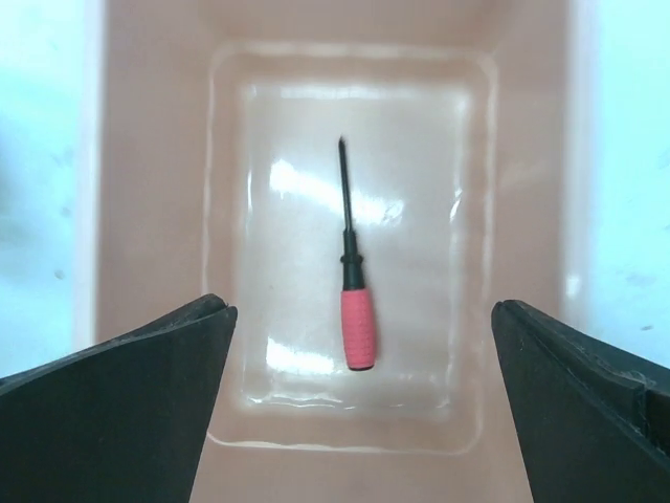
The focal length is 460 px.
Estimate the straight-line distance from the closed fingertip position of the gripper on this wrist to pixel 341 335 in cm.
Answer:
18.4

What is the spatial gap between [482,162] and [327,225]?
11.6 centimetres

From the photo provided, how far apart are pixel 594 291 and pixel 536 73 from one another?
176mm

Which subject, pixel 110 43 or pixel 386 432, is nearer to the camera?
pixel 110 43

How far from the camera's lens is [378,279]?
0.324 m

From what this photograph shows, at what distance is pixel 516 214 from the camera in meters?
0.252

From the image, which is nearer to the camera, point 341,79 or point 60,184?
point 341,79

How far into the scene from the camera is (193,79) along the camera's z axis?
0.921 ft

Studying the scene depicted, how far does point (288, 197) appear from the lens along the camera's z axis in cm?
32.9

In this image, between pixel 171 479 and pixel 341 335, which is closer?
pixel 171 479

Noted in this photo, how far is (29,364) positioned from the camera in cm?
35.5

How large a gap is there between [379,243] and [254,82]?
0.471ft

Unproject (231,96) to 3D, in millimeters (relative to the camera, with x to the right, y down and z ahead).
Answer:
(-71, -107, 321)

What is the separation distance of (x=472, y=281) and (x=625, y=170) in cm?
13.9

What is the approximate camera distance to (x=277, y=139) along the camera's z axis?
0.329m

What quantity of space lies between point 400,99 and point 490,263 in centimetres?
13.1

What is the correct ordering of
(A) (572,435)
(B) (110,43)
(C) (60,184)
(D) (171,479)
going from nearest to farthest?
(A) (572,435) < (D) (171,479) < (B) (110,43) < (C) (60,184)

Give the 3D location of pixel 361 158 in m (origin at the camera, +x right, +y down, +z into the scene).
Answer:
(0.020, -0.066, 0.323)

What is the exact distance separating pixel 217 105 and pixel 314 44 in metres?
0.077

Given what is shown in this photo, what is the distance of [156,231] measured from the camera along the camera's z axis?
24.8 centimetres

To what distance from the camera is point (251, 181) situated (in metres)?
0.331

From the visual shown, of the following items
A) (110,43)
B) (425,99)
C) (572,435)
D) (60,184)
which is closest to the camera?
(572,435)

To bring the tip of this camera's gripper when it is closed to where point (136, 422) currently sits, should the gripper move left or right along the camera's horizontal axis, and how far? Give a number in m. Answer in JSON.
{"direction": "left", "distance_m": 0.048}

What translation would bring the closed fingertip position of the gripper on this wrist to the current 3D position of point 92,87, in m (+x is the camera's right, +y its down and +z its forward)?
(-0.112, -0.088, 0.052)

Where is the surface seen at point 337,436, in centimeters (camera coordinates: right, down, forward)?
(0.2, 13.1, 32.2)

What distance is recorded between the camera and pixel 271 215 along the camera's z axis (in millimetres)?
331

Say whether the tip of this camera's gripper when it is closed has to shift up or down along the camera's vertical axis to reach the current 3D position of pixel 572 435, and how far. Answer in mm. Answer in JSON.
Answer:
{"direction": "down", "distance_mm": 20}
